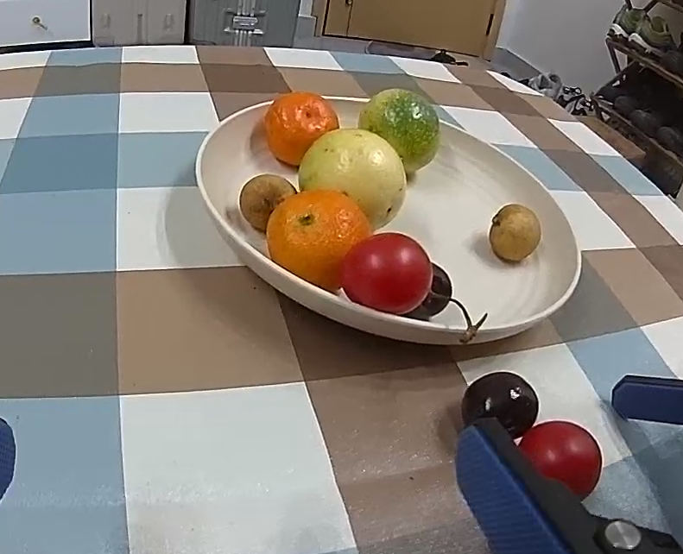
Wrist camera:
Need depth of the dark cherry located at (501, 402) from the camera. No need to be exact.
0.22 meters.
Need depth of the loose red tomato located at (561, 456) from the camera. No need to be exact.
0.19 meters.
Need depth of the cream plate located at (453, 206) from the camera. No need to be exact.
0.37 meters.
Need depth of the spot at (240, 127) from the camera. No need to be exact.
0.35 meters.
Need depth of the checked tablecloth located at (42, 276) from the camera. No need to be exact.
0.24 meters.
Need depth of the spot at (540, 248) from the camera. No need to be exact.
0.34 meters.
